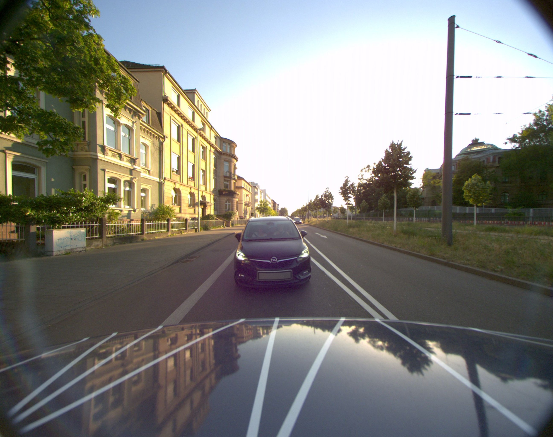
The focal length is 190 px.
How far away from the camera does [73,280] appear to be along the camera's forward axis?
5217mm

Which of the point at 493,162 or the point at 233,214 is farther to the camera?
the point at 493,162

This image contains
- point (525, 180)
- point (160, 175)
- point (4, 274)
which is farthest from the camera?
point (525, 180)

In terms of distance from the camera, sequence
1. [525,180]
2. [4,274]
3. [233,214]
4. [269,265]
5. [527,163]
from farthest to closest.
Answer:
[525,180], [527,163], [233,214], [4,274], [269,265]

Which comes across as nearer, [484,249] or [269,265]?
[269,265]

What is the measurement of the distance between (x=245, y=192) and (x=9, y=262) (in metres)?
52.5

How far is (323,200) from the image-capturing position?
31840 mm

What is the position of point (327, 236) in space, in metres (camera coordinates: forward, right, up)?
(15.37, 3.96, -1.29)

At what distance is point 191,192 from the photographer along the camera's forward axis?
25267mm

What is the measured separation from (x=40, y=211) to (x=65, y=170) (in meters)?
5.64

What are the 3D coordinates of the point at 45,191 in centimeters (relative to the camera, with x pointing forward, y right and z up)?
(1009, -1205, 151)

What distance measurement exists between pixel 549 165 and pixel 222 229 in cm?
7491

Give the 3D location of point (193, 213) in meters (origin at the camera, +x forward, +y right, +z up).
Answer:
(26.15, -11.30, 0.96)

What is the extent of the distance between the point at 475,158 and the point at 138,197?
88262 mm

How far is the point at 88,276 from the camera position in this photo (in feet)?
18.4

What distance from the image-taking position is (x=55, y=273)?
569cm

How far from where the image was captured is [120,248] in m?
9.70

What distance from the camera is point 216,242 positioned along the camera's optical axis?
13378mm

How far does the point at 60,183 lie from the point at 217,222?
17.3 m

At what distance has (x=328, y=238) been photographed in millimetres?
14310

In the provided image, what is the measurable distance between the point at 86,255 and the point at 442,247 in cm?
1488

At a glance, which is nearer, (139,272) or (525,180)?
(139,272)

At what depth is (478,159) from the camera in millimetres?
51906
